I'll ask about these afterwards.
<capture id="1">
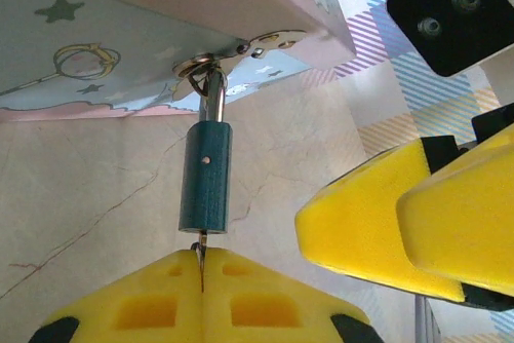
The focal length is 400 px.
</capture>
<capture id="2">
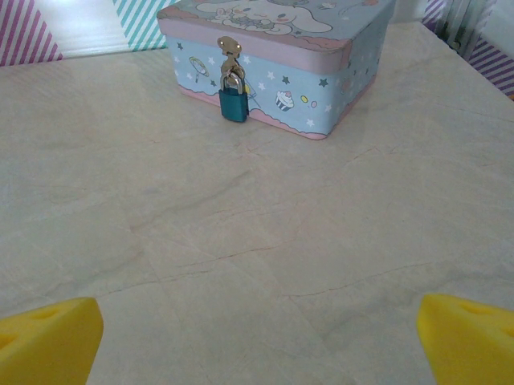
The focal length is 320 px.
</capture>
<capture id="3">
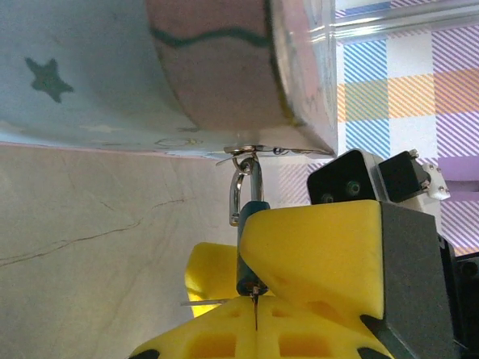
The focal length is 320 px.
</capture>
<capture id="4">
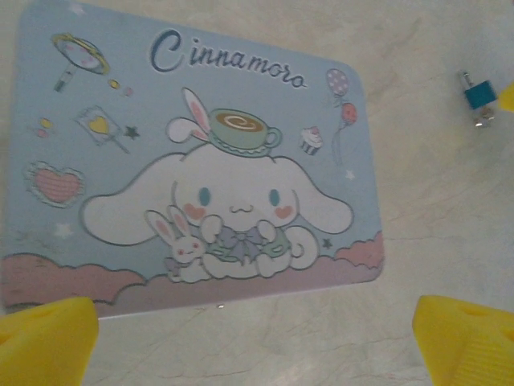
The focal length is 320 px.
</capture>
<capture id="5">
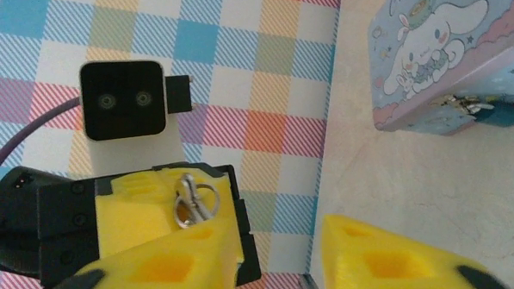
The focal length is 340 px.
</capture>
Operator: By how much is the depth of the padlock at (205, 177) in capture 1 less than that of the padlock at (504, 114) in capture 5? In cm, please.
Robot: 16.5 centimeters
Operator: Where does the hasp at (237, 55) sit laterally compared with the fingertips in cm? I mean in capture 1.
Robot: 0.9 centimeters to the right
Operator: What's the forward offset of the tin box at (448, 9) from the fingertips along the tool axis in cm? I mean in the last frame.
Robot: approx. 18.3 centimeters
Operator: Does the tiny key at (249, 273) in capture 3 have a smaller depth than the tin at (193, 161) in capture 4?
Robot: yes
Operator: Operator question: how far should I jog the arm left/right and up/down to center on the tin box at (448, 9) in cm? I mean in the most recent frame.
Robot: 12.7 centimeters to the right, 2.6 centimeters up
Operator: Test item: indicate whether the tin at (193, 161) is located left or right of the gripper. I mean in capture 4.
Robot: left
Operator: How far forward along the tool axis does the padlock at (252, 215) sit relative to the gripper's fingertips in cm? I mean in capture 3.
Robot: approx. 1.1 centimeters
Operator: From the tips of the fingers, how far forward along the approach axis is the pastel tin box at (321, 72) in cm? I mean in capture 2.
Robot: approx. 16.2 centimeters
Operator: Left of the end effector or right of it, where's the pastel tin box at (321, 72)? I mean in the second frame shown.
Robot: right
